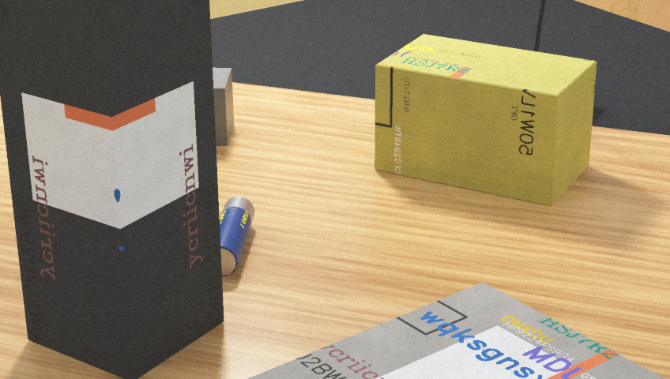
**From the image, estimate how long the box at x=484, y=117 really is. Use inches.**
Probably 5.4 inches.

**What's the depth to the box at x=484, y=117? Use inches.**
Maybe 32.3 inches.

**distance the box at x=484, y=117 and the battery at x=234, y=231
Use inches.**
Straight line: 6.8 inches.

